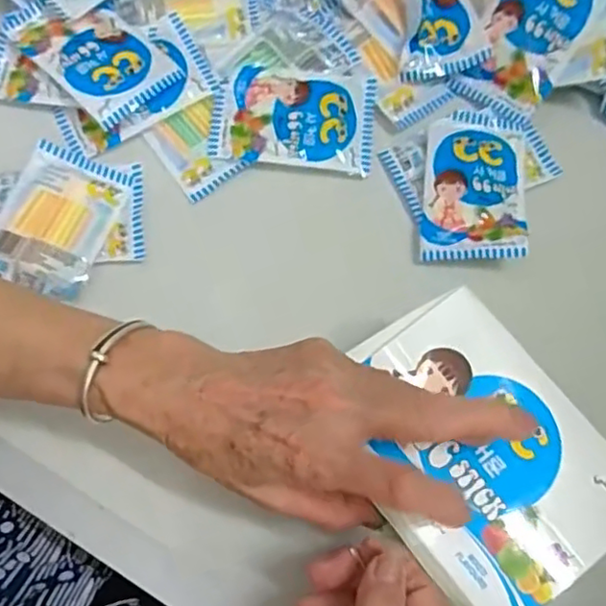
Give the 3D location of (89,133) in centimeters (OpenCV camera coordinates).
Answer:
(-14.0, -10.5, 43.0)

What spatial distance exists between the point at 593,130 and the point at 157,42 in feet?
0.98

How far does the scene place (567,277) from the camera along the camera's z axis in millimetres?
412

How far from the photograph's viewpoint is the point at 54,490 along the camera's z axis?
1.113 feet

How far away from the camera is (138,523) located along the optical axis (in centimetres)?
33.7

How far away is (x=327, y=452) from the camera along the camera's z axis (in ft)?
0.81

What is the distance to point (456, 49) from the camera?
1.482 ft

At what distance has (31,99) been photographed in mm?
433

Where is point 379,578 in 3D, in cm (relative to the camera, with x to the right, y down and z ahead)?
(3.4, 12.3, 25.6)

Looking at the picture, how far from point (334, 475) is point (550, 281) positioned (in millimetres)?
237

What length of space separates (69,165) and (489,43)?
0.935 ft

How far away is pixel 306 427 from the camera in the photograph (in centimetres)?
25.0

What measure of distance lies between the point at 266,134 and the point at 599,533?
0.31 metres

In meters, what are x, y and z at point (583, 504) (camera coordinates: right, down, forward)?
(0.133, 0.097, 0.282)

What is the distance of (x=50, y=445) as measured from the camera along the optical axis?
35.2cm

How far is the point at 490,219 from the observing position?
411 millimetres

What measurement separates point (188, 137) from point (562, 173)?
24.8 centimetres

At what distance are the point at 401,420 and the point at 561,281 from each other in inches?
8.19
